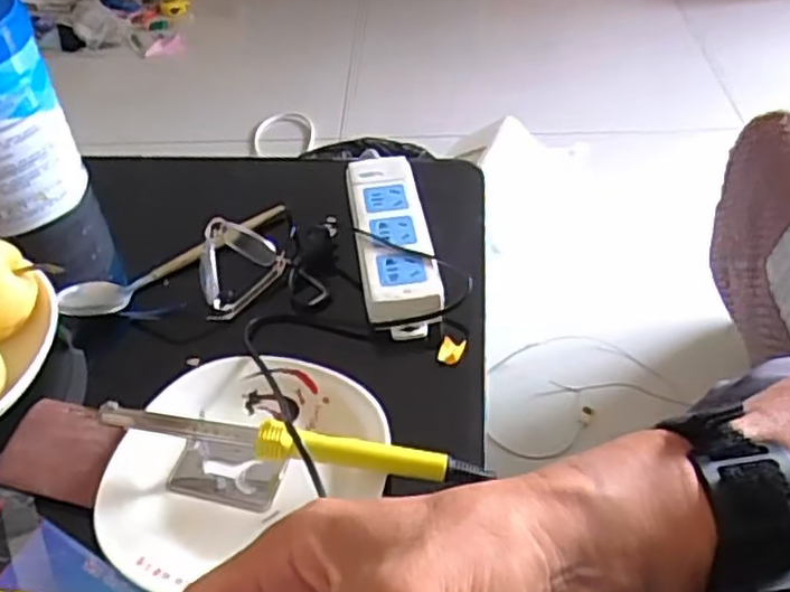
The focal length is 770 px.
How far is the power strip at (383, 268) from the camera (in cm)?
61.3
